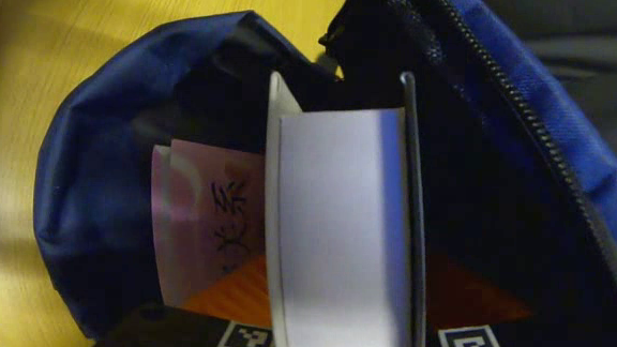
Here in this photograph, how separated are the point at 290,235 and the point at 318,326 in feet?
0.091

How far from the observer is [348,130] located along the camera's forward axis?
3.07 inches

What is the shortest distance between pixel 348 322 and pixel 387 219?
3.2 cm

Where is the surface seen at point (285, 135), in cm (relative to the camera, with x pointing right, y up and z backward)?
(-0.6, 1.0, -8.1)

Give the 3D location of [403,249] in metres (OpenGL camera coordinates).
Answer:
(0.021, -0.020, -0.076)

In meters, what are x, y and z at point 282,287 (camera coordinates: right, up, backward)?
(-0.007, -0.032, -0.081)

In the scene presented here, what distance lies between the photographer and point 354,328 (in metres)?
0.077

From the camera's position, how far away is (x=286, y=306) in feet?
0.264

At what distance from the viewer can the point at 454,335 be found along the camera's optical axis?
7.3 centimetres

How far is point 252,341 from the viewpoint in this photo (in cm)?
7.9

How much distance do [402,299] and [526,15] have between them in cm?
37.6

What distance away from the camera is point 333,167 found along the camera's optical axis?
0.079 metres

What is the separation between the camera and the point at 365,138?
7.7 centimetres

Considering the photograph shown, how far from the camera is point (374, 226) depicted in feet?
0.253

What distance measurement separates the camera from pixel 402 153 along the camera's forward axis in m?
0.075

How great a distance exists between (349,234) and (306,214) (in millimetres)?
11

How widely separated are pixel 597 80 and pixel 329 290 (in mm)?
442

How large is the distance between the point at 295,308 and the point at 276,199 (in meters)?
0.032
